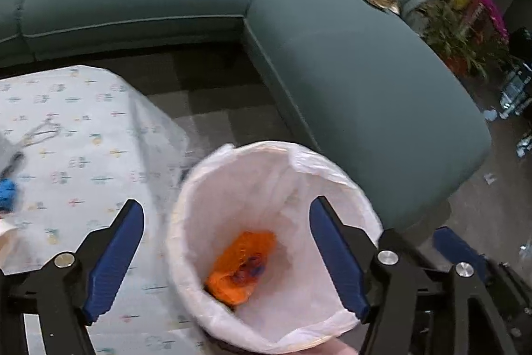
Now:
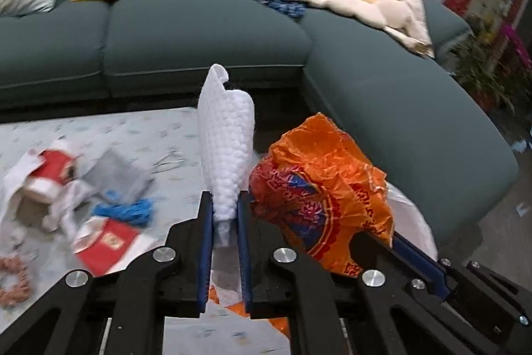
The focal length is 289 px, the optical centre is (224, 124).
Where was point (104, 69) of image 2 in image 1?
[22, 32]
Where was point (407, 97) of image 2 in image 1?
[362, 52]
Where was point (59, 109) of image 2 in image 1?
out of view
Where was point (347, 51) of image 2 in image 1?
out of view
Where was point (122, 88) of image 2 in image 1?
[42, 50]
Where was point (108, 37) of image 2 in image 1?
out of view
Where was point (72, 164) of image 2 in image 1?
out of view
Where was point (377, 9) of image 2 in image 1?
out of view
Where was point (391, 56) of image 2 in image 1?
[347, 8]
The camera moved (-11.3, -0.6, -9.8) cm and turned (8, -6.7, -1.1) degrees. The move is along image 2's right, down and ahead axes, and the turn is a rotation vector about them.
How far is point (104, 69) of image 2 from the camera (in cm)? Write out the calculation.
Match in image 1: (22, 32)
Lens distortion: too large to triangulate
Depth ≈ 80.2 cm
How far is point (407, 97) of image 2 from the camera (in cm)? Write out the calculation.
Match in image 1: (362, 52)
Lens distortion: too large to triangulate
Depth ≈ 76.2 cm
